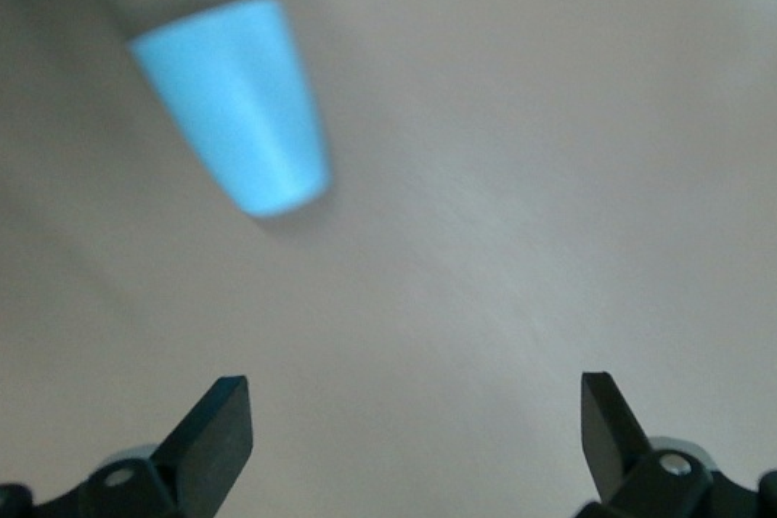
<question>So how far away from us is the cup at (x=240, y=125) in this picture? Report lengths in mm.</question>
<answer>Approximately 317 millimeters</answer>
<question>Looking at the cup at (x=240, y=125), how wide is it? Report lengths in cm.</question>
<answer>Approximately 7.6 centimeters</answer>
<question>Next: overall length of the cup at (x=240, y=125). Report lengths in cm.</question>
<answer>Approximately 12.0 centimeters</answer>
